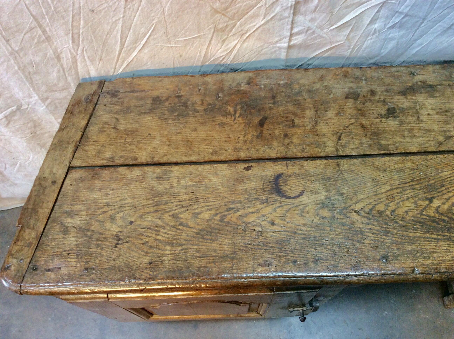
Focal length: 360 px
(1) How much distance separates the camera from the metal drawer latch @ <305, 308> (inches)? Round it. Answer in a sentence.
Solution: The depth is 34 in.
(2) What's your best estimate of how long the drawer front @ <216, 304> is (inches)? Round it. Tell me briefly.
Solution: Best guess, 19 in.
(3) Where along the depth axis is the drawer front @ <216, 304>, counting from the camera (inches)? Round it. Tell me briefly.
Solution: Maybe 34 in.
